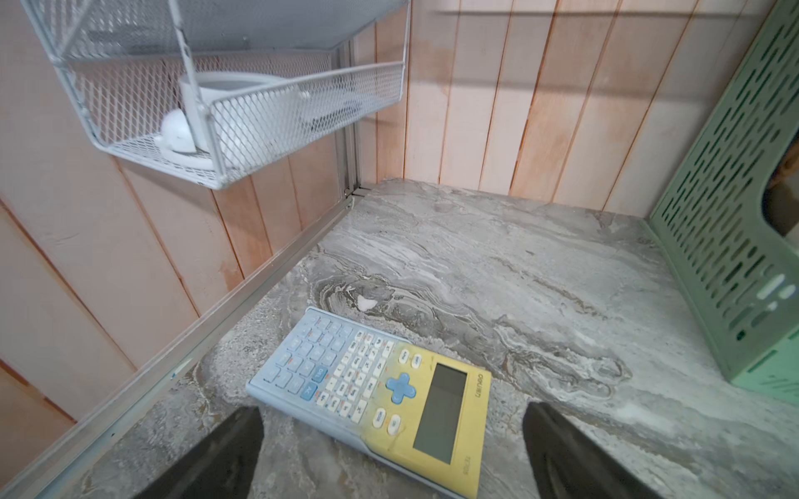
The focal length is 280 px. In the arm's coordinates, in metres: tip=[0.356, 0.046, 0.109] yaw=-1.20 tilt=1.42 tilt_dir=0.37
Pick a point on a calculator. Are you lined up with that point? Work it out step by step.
Calculator: pixel (395, 399)
Spot straight below the gripper: below the picture
Offset right in the picture ≈ 0.002 m
Offset up in the picture ≈ 0.052 m
Picture right, in the arm's axes = (cos(yaw), sin(yaw)) = (cos(-1.20), sin(-1.20)) = (0.362, -0.932)
Picture up, in the arm's axes = (-sin(yaw), cos(yaw)) = (0.932, 0.362)
Move = offset right · picture right + offset up · picture up = 0.002 · (0.362, -0.932) + 0.052 · (0.932, 0.362) = (0.049, 0.017) m
New position = tip + move = (0.356, 0.046) + (0.049, 0.017) = (0.405, 0.063) m
Length of the move = √(0.049² + 0.017²) = 0.052 m
Lined up (within 0.02 m)? 0.052 ≥ 0.02, so no
